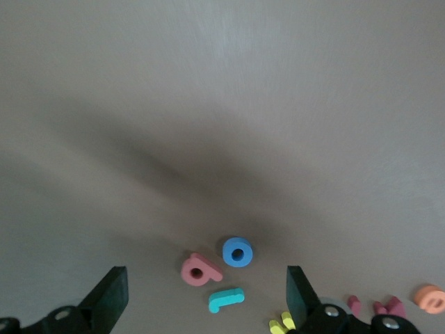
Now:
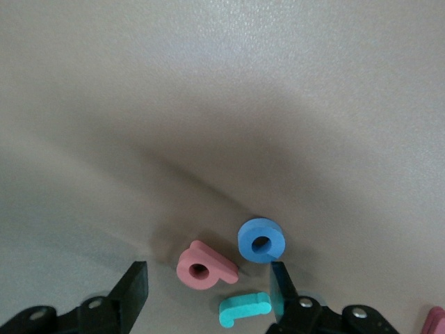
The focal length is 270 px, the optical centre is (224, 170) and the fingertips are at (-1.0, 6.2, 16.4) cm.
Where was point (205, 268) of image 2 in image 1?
[200, 271]
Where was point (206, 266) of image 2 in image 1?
[201, 270]
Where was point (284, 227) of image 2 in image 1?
[252, 242]
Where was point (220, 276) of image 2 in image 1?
[210, 276]
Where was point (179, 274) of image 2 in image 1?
[182, 275]
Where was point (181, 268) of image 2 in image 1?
[184, 272]
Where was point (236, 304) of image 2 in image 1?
[220, 296]
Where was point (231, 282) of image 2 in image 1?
[217, 281]
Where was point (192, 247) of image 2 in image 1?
[192, 257]
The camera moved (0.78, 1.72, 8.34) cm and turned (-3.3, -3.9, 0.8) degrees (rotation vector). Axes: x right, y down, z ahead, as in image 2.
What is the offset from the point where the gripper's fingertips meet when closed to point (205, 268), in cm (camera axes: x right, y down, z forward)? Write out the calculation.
In image 1: (200, 271)
Lens distortion: small
Without the rotation = (200, 271) rotated by (3.3, 3.9, -0.8) degrees = (220, 253)
Disparity in x = 220 - 205 = 15 px
Pixels from centre = 220 - 224 = -4 px
Depth = (focal length · move right - pixels from centre · move ahead) / disparity = (270 · 0.78 - (-4) · 8.34) / 15 = (210.6 - (-33.36)) / 15 = 243.96 / 15 = 16.3 cm
Right of the camera = (x - centre x) · depth / focal length = (205 - 224) · 16.3 / 270 = -1.1 cm
Down from the camera = (y - centre y) · depth / focal length = (268 - 170) · 16.3 / 270 = 5.9 cm
Offset = (right, down, depth) - fingertips = (-1.1, 5.9, 16.3) - (-1.0, 6.2, 16.4) = (-0.1, -0.3, -0.1) cm
Is that point where the fingertips would close? yes
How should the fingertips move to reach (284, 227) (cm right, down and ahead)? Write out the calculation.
In image 1: (252, 242)
Lens distortion: small
Without the rotation = (252, 242) rotated by (3.3, 3.9, -0.8) degrees = (271, 226)
Disparity in x = 271 - 284 = -13 px
Pixels from centre = 271 - 224 = 47 px
Depth = (focal length · move right - pixels from centre · move ahead) / disparity = (270 · 0.78 - 47 · 8.34) / (-13) = (210.6 - 391.98) / (-13) = -181.38 / (-13) = 14.0 cm
Right of the camera = (x - centre x) · depth / focal length = (284 - 224) · 14.0 / 270 = 3.1 cm
Down from the camera = (y - centre y) · depth / focal length = (227 - 170) · 14.0 / 270 = 3.0 cm
Offset = (right, down, depth) - fingertips = (3.1, 3.0, 14.0) - (-1.0, 6.2, 16.4) = (4.1, -3.2, -2.4) cm
Is that point where the fingertips would close? no
